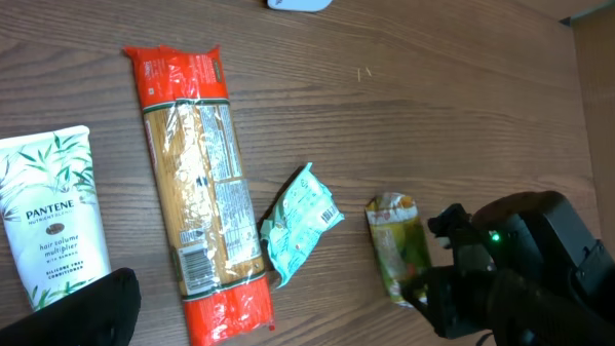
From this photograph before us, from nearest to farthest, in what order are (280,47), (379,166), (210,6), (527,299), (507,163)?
(527,299), (210,6), (280,47), (379,166), (507,163)

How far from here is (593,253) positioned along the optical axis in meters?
0.255

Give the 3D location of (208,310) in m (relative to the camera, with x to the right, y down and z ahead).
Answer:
(-0.092, 0.128, 0.312)

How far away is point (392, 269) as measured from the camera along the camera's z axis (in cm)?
42.6

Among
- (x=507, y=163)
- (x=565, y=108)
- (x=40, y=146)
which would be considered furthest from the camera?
(x=565, y=108)

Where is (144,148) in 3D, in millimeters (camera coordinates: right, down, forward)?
(-160, -24, 326)

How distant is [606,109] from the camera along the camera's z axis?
2.556 ft

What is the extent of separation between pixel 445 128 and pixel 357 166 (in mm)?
196

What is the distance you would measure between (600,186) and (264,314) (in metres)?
0.873

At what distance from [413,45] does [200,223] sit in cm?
42.7

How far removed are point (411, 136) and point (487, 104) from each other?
0.711 feet

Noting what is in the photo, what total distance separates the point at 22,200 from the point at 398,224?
0.382 metres

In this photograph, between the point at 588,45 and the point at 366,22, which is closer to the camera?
the point at 366,22

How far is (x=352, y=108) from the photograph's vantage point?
45.7cm

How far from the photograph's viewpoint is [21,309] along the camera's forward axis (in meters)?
0.270

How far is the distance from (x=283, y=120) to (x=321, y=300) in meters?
0.222

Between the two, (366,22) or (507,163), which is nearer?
(366,22)

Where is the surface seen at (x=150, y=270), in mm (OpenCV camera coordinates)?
(-150, 93, 318)

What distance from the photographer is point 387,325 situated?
44.7 cm

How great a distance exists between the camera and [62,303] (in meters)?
0.073

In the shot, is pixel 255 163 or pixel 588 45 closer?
pixel 255 163

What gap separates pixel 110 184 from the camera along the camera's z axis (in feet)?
1.015

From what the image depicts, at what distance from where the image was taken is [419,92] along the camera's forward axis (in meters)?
0.525
